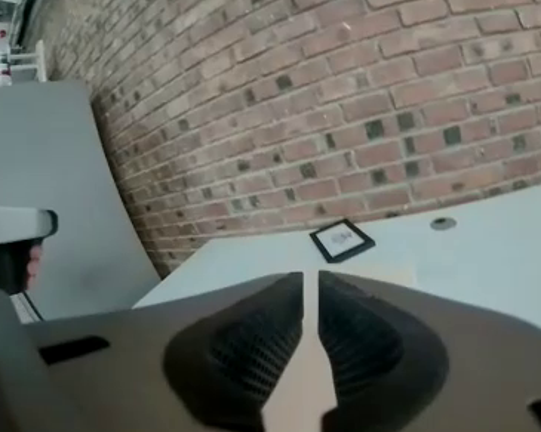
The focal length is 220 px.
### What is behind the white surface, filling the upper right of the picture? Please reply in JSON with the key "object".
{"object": "brick wall"}

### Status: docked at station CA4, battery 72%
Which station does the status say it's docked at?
It is docked at station CA4.

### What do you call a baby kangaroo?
A joey

### Quick one: depth of the spot at (x=491, y=98), in mm?
around 331 mm

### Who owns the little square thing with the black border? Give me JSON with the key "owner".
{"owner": "can't tell from the photo"}

### Less than 200 mm between the lens and the brick wall at (x=402, y=14)?
nope

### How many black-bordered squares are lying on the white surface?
There is one black-bordered square on the white surface.

### What distance is the spot at (x=313, y=21) from the camera at, in mm?
around 419 mm

### How far from the camera would you say the spot at (x=289, y=215) is, in mm?
around 710 mm

